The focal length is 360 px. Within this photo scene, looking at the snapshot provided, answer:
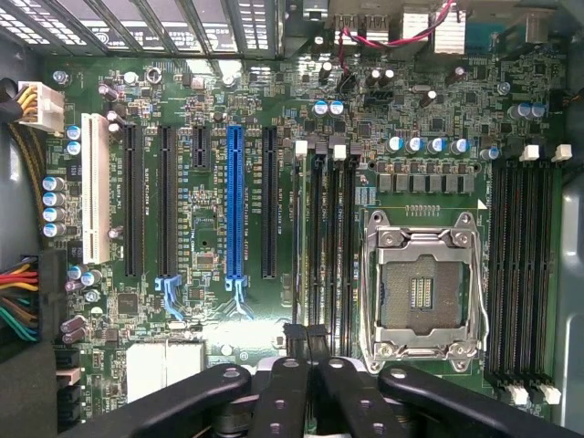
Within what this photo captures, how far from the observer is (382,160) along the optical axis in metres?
0.22

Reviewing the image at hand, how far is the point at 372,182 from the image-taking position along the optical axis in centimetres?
22.4

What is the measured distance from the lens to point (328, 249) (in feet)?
0.73

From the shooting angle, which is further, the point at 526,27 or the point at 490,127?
the point at 490,127

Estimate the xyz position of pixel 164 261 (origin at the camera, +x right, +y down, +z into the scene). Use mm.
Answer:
(-77, 23, 217)

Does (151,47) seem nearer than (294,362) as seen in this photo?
No

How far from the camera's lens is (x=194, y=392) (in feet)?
0.29

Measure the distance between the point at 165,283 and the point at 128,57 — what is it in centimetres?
13.8

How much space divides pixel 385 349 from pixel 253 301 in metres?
0.09

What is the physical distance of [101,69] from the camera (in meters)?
0.21

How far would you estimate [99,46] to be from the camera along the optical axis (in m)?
0.20

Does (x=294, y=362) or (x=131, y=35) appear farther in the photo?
(x=131, y=35)

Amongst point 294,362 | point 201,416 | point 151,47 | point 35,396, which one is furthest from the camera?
point 151,47

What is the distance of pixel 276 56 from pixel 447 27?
0.10 meters

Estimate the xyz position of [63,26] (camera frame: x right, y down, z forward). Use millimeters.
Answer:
(-117, -101, 182)

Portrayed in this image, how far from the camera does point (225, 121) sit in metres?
0.22

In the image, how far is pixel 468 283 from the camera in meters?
0.23

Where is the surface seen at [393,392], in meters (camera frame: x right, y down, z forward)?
(0.028, 0.046, 0.096)

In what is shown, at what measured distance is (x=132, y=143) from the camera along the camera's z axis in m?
0.21

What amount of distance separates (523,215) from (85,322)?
28.3 centimetres

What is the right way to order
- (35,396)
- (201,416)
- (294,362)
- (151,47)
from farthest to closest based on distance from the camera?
(151,47) → (35,396) → (294,362) → (201,416)

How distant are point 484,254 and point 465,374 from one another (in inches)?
3.12

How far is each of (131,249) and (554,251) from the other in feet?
0.87
